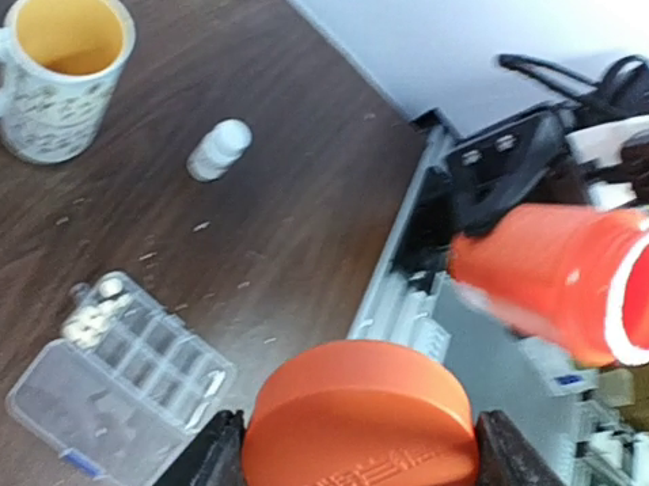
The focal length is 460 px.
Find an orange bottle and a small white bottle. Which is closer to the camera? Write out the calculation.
Orange bottle: at (579, 276), depth: about 12.5 cm
Small white bottle: at (223, 145), depth: about 37.5 cm
Compare the depths: 12.5 < 37.5
Closer: orange bottle
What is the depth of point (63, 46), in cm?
29.5
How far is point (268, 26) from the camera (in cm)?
55.6
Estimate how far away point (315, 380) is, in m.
0.08
